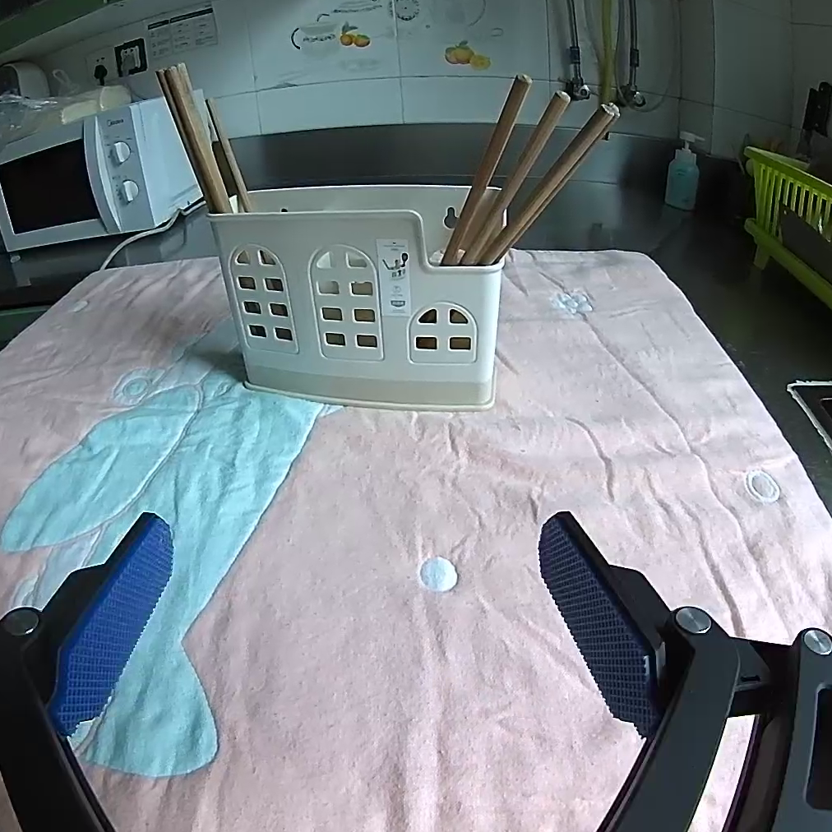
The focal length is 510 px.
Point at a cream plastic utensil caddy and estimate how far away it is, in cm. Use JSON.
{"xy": [342, 307], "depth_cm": 32.7}
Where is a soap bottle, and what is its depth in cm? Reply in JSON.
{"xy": [684, 177], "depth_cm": 79.5}
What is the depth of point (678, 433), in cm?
30.1
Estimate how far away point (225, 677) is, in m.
0.206
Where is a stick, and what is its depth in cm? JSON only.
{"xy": [487, 228], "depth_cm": 28.6}
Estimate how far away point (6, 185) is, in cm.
83.5
